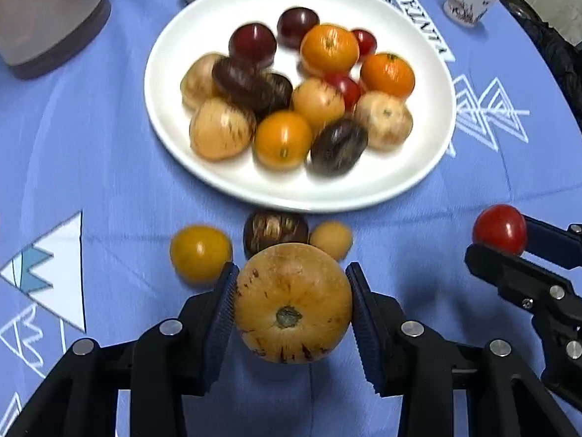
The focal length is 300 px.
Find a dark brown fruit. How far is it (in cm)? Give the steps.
Pixel: (267, 228)
Endpoints: (243, 237), (305, 220)
Span in the image = √((305 - 243)² + (237 - 220)²) = 64 px
True span ≈ 4.0 cm
Depth = focal length · true span / span in the image = 300 · 4.0 / 64 = 18.8 cm
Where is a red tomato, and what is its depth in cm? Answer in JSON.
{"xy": [499, 226], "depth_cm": 11.2}
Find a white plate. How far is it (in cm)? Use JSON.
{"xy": [202, 28], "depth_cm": 24.4}
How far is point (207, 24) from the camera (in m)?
0.247
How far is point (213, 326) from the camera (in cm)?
8.0
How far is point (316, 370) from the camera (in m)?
0.175
